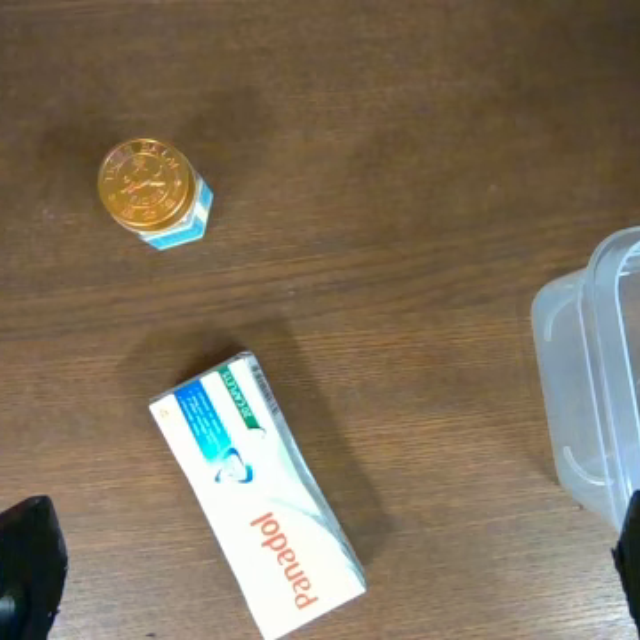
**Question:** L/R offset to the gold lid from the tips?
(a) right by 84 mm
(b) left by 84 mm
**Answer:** (b)

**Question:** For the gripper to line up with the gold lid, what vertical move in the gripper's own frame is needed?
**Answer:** up by 18 mm

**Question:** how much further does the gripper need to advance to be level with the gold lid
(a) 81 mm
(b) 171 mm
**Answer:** (b)

